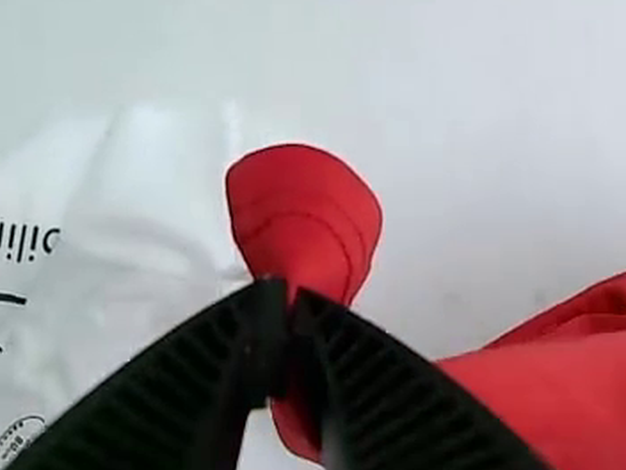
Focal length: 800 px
How far off is the white shirt at 11,299 from whoever took this picture?
15.7 inches
Which has the lower depth value, the spot at pixel 173,24 or the spot at pixel 20,308?
The spot at pixel 20,308
So how far away from us is the spot at pixel 520,43 in this picture?
16.7 inches
the camera and the spot at pixel 288,116 more than 30 inches apart? Answer yes or no.
No
Which of these is closer to the viewer: the spot at pixel 603,123 or the spot at pixel 22,6?
The spot at pixel 603,123
The spot at pixel 173,24 to the white shirt at 11,299, how far?
7.1 inches
Find the distance between the spot at pixel 603,123 and the spot at pixel 22,6.
13.7 inches
